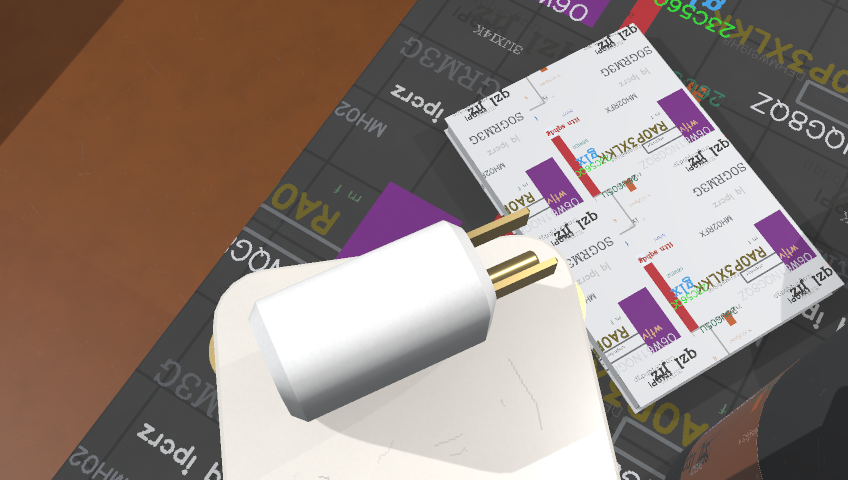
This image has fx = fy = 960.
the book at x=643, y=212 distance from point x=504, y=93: 4 in
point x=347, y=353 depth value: 7 in
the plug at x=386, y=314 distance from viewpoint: 7 in
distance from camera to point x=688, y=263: 21 in
